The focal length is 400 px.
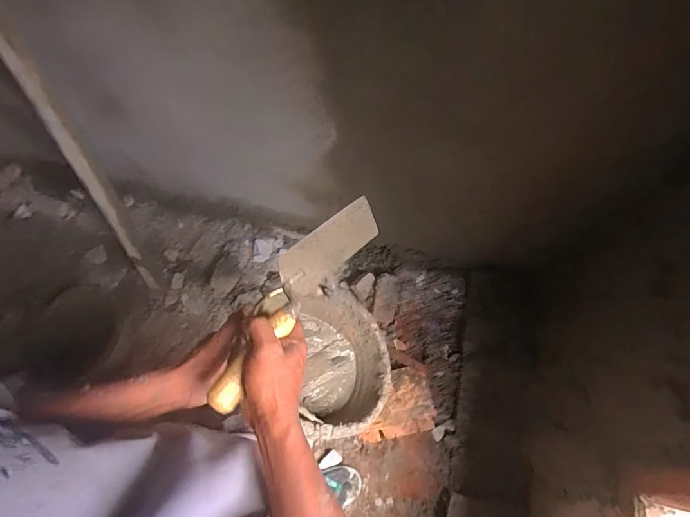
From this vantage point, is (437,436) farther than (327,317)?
Yes

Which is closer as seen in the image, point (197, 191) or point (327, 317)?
point (327, 317)

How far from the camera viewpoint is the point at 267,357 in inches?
15.69

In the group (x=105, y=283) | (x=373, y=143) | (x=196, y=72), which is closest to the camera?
(x=196, y=72)

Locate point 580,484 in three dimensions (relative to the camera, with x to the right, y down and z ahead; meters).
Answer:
(0.486, 0.466, 0.824)

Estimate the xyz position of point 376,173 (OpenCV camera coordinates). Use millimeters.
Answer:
(84, -222, 1049)

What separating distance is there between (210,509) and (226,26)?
725 mm

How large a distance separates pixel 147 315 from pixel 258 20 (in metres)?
0.926

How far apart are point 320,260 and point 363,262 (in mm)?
835

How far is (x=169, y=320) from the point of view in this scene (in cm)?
124.3

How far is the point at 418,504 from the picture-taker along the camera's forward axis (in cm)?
109.8

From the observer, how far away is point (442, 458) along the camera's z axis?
3.651 feet

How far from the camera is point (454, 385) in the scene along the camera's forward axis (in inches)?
46.52

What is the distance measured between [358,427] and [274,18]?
0.667m

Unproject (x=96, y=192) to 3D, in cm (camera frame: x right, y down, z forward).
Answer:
(-56.9, -15.1, 91.7)

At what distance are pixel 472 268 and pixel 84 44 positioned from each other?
114.3 cm

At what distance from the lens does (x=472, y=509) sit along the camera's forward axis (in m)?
1.036

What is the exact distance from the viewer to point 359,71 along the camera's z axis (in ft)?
2.462

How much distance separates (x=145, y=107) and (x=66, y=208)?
572 millimetres

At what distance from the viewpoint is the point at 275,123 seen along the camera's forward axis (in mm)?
911

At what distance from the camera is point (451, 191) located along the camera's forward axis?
1086mm

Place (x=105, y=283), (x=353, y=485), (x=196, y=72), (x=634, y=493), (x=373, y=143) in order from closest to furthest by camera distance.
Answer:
(x=634, y=493), (x=196, y=72), (x=373, y=143), (x=353, y=485), (x=105, y=283)

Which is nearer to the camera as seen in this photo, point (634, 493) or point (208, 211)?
point (634, 493)
